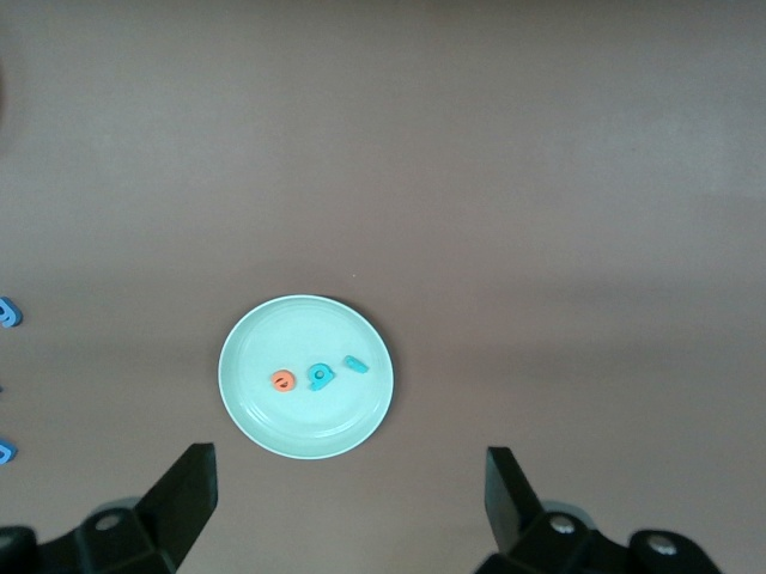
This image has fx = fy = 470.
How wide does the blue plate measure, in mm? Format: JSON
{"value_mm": 198}

